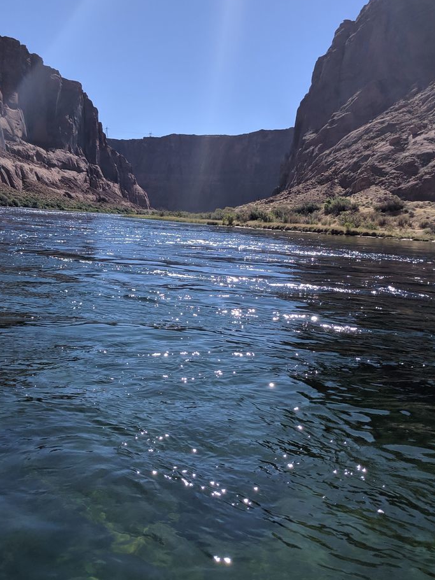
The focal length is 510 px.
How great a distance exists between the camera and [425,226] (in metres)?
55.1

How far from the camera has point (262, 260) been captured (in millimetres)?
24465

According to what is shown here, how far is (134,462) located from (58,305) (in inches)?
258

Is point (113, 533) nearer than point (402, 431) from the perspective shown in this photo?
Yes

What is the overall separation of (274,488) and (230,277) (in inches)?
534

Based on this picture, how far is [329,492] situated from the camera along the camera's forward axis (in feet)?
13.6

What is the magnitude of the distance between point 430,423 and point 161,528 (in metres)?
3.47

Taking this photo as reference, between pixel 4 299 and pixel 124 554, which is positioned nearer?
pixel 124 554

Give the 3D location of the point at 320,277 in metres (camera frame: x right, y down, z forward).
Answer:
(3.68, -0.47, 18.51)

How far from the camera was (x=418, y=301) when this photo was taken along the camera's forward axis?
46.6ft

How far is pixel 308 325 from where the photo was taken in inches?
412

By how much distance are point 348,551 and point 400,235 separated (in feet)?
168

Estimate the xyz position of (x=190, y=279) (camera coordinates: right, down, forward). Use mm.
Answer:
(-892, -356, 16337)

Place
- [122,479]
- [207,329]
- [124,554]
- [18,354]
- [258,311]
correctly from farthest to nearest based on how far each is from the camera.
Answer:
[258,311] > [207,329] > [18,354] > [122,479] > [124,554]

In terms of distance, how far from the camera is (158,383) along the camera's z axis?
6.18 m

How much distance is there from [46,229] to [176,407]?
33689mm

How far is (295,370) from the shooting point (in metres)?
7.22

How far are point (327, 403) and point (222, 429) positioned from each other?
1537 mm

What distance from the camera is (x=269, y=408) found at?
5765 mm

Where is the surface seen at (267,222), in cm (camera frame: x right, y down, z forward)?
(693, -954, 7176)

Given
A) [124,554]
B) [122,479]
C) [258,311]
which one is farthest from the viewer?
[258,311]

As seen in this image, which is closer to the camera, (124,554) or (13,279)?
(124,554)

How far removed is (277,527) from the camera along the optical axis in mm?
3625
